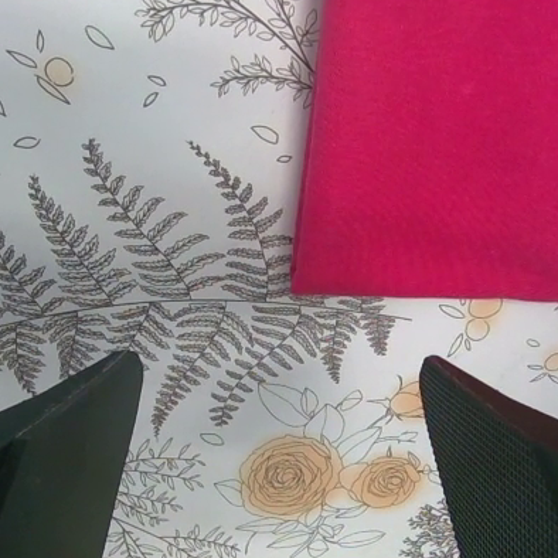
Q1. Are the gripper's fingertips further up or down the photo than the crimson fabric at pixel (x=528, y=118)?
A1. down

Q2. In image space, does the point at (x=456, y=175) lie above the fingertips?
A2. yes

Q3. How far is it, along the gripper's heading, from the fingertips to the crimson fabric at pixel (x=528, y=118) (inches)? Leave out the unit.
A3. 2.6

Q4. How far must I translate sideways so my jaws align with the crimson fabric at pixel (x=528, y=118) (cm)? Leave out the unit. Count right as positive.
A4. 7.6

